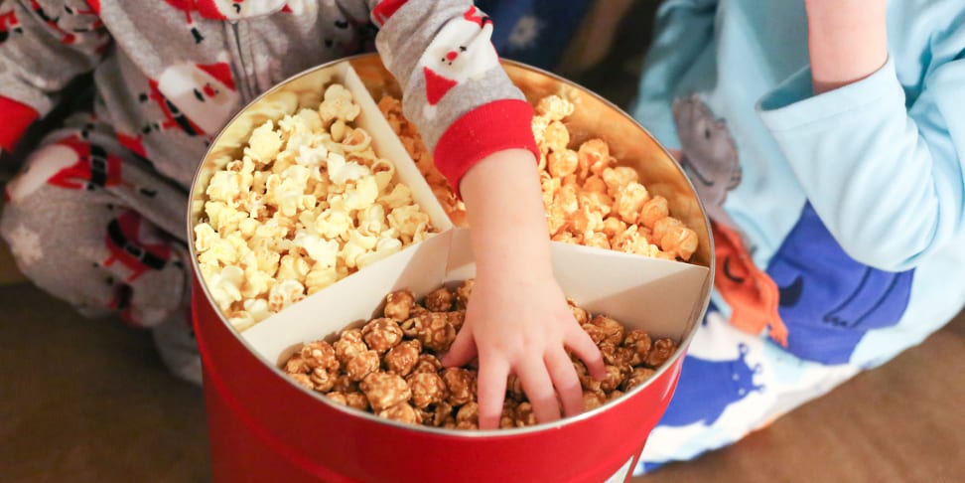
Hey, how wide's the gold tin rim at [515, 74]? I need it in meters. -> Roughly 0.267 m.
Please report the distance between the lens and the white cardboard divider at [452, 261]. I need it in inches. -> Roughly 25.5 in.
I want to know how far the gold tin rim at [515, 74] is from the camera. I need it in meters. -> Roughly 0.687 m.
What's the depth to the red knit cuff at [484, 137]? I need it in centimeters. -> Roughly 61.5 cm.
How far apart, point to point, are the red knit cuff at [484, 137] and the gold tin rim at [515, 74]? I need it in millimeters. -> Roughly 83 mm.
